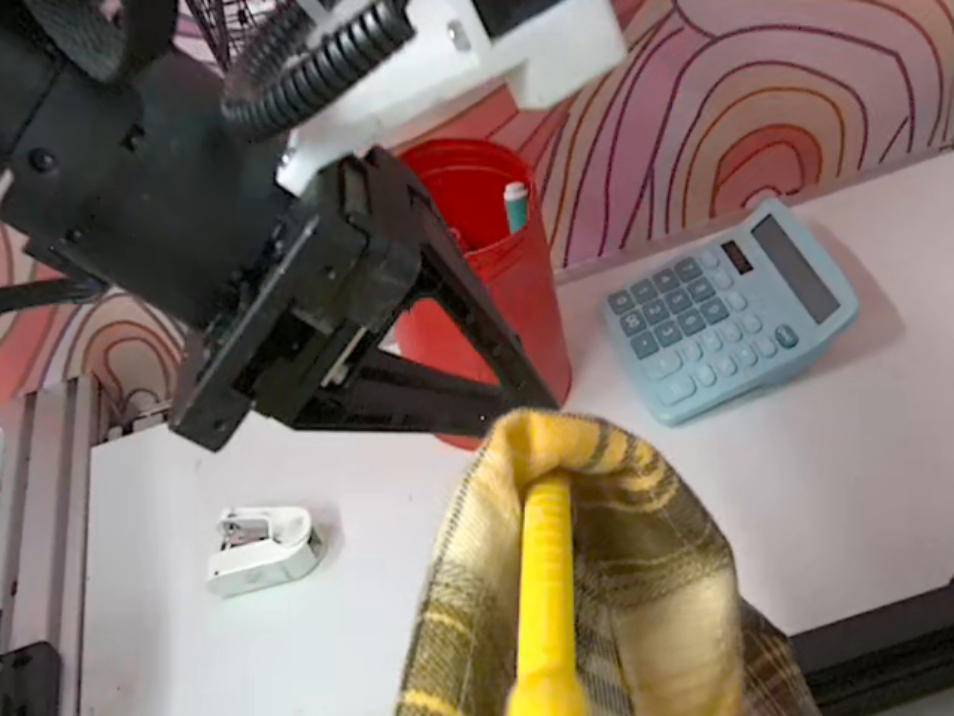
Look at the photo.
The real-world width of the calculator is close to 149mm.
